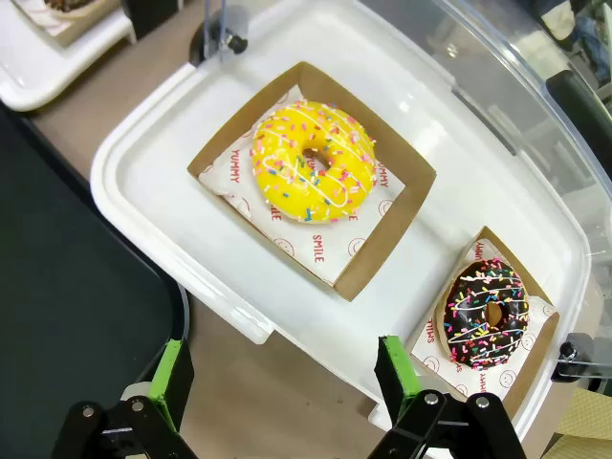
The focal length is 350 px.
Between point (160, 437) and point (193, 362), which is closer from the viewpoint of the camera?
point (160, 437)

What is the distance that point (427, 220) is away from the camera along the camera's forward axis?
278 mm

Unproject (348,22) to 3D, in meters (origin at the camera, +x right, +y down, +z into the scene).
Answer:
(0.047, -0.216, 0.298)

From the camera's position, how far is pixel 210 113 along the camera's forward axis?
0.270 metres

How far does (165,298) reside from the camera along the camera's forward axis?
240 mm

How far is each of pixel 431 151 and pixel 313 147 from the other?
11.6cm

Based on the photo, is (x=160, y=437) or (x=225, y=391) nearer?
(x=160, y=437)

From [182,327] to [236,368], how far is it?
4.9 cm

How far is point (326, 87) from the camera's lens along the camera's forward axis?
10.31 inches

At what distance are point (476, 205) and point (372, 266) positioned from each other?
0.123 m

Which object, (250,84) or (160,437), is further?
(250,84)

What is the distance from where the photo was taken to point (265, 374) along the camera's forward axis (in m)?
0.234

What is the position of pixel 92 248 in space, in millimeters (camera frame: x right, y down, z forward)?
(-164, 6, 241)

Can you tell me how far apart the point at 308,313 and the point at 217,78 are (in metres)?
0.208

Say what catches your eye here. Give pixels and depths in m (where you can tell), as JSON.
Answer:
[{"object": "sprinkled chocolate donut", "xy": [485, 312]}, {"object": "paper liner", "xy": [330, 251], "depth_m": 0.255}, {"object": "shallow brown cardboard tray", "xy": [402, 205], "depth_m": 0.265}]

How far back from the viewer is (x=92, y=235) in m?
0.242

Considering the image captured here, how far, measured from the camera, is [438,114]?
0.983ft

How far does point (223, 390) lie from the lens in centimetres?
23.1
